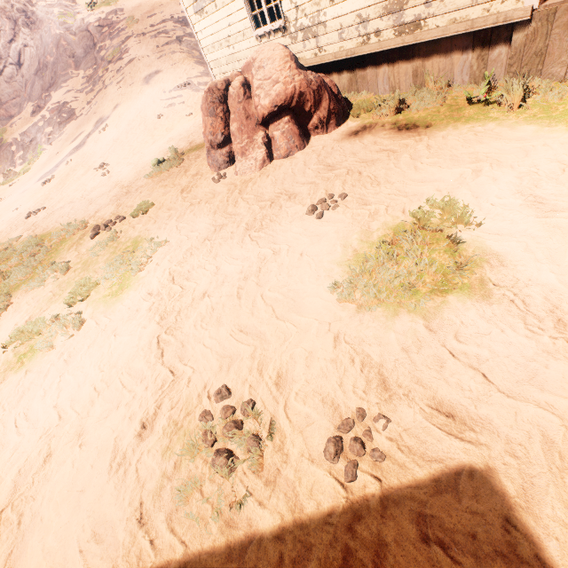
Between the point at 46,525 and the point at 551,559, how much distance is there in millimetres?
3531

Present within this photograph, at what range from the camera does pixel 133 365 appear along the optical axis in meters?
3.36

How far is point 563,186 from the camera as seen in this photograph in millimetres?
2998

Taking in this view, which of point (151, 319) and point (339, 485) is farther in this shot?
point (151, 319)

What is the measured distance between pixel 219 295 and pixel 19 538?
2.77m

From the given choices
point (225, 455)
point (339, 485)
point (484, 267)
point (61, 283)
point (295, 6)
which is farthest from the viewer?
point (295, 6)

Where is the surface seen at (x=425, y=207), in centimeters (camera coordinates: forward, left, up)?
(353, -176, 96)

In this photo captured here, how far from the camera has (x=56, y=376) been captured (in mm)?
3689

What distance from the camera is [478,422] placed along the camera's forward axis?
1.89 metres

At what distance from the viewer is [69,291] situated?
5.20 metres

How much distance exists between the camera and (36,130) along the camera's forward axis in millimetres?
20969

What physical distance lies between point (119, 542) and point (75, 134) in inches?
888

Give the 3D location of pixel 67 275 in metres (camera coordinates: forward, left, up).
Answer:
(5.74, 4.37, 0.17)

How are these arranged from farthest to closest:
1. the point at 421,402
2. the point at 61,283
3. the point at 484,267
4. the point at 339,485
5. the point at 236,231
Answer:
the point at 61,283
the point at 236,231
the point at 484,267
the point at 421,402
the point at 339,485

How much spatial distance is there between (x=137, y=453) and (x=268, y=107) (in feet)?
20.3

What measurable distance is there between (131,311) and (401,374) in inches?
144

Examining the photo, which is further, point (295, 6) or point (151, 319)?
point (295, 6)

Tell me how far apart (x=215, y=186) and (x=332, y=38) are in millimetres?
4457

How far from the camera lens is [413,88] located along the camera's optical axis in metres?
6.12

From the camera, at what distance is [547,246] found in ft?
8.57

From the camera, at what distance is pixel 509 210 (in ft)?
9.89

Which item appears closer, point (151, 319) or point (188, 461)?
point (188, 461)

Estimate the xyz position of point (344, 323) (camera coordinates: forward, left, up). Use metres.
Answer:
(2.76, -0.59, -0.38)
